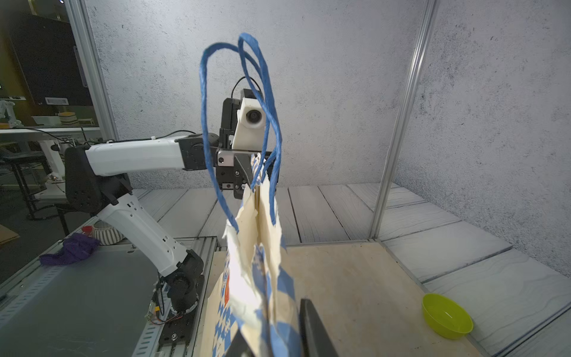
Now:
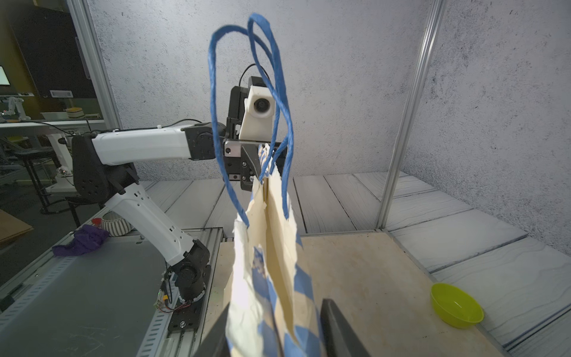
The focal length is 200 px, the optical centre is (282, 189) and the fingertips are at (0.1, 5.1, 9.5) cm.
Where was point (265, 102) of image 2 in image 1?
[257, 113]
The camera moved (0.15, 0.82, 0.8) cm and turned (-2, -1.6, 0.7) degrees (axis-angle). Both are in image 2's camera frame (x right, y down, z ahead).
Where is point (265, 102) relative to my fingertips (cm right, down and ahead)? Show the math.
Match in image 1: (257, 113)
Lens distortion: small
Without the rotation = (257, 113) rotated by (2, 1.6, -0.7) degrees = (261, 105)
Disparity in x = 261 - 265 = -4 px, too small to triangulate
Depth: about 26.0 cm
Right of the camera: about -2.2 cm
Down from the camera: about -10.6 cm
Offset = (right, down, depth) - fingertips = (-2.2, -10.6, 26.0) - (0.1, 5.1, 9.5) = (-2.3, -15.7, 16.5) cm
If I closed now, would that point be between the fingertips? no
